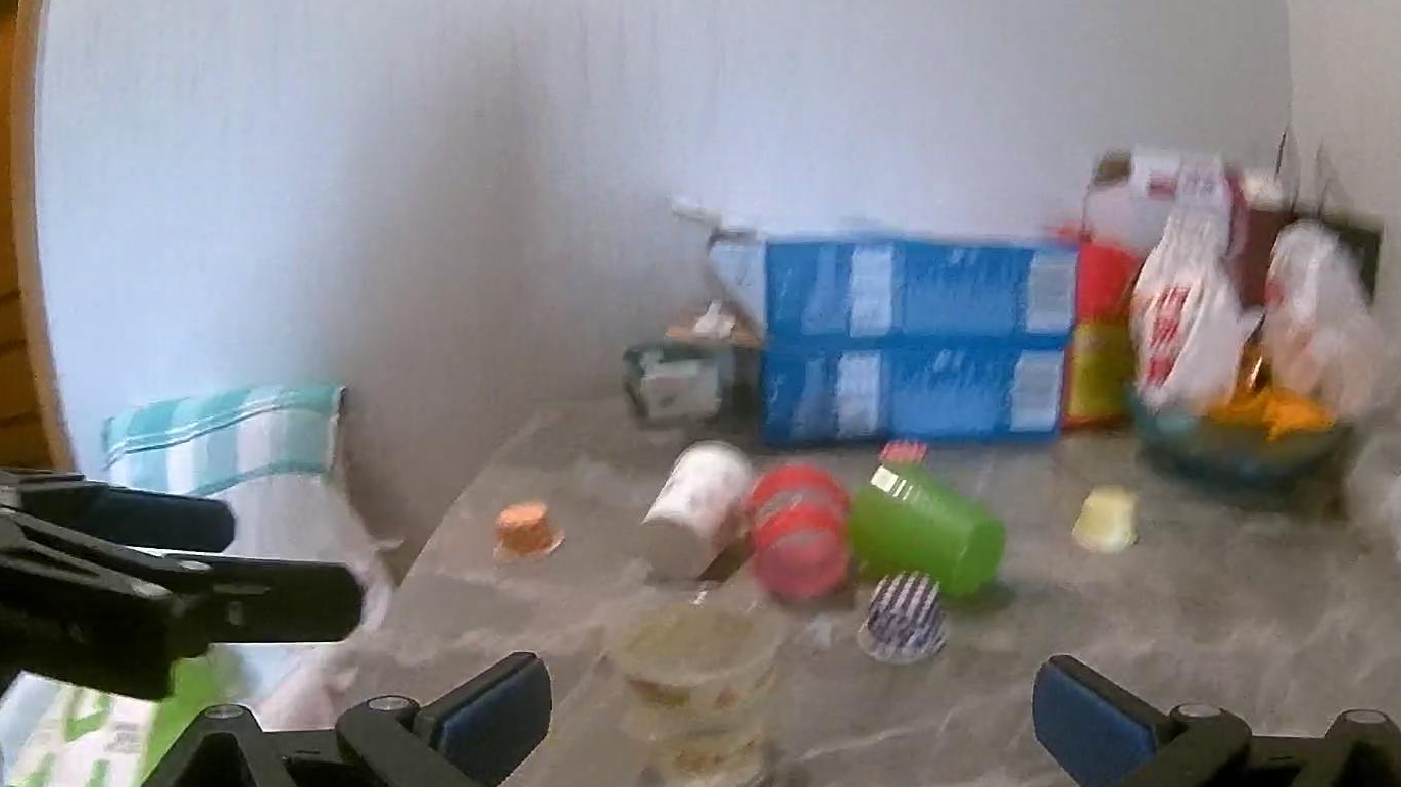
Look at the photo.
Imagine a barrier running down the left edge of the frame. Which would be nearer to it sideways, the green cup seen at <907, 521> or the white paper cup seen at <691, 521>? the white paper cup
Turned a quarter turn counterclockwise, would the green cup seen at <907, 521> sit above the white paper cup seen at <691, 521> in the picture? yes
